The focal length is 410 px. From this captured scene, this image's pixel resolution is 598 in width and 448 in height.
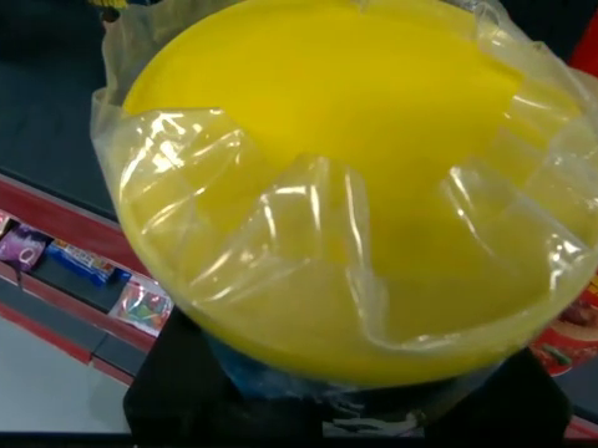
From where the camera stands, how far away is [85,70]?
0.503 meters

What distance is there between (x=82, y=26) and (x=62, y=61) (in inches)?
3.26

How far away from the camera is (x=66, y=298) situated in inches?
30.67

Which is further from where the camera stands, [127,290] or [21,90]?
[127,290]

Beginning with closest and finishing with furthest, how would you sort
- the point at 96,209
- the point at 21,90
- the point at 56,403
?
the point at 96,209
the point at 21,90
the point at 56,403

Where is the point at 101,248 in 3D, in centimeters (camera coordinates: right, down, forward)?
(-18.0, 2.2, 36.9)

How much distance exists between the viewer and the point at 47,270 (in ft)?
2.626

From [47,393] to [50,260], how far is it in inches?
21.27

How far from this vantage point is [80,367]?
1145 millimetres

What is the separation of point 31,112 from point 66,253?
41.5 cm

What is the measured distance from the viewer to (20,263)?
808mm

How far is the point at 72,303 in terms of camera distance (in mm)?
776

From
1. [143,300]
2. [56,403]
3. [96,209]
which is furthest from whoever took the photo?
[56,403]

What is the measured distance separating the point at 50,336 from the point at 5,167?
0.952 metres

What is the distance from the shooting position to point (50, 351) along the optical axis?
1.174 metres

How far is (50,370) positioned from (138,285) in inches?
25.20

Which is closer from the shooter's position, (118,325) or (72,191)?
(72,191)

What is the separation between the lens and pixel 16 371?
3.782ft

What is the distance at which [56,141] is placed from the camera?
427 mm

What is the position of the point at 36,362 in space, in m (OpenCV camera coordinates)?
(-0.754, 0.400, 1.161)

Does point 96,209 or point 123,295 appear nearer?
point 96,209

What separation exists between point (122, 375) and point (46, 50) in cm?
86.9

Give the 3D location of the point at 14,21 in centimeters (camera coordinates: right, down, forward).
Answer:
(-40.9, -29.1, 57.9)
